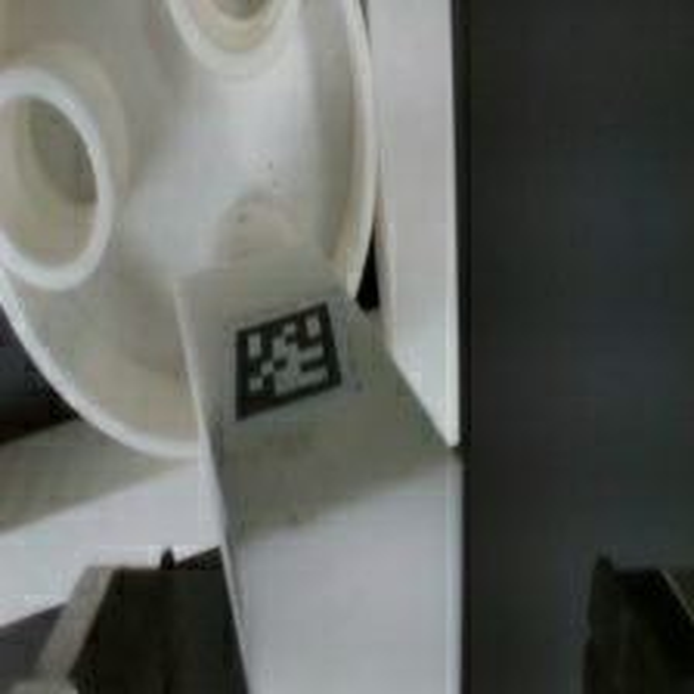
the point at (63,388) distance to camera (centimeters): 13.8
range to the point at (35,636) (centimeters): 19.9
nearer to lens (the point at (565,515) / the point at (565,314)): point at (565,314)
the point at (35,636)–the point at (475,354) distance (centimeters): 18.9
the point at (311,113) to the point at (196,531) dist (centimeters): 8.4
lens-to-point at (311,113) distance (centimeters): 15.0
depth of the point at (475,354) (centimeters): 19.4
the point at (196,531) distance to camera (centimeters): 16.0
